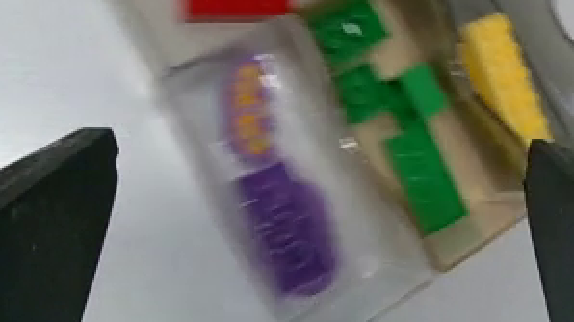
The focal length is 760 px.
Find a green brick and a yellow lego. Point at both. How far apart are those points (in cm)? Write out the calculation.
Green brick: pixel (434, 197), depth ≈ 45.3 cm
Yellow lego: pixel (490, 51), depth ≈ 45.8 cm
Gap across the image ≈ 9.4 cm
Depth gap = 45.8 − 45.3 = 0.5 cm
Straight-line distance = √(gap across the image² + depth gap²) = √(9.4² + 0.5²) = 9.4 cm
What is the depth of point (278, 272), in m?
0.378
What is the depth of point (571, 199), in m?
0.119
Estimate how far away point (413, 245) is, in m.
0.458
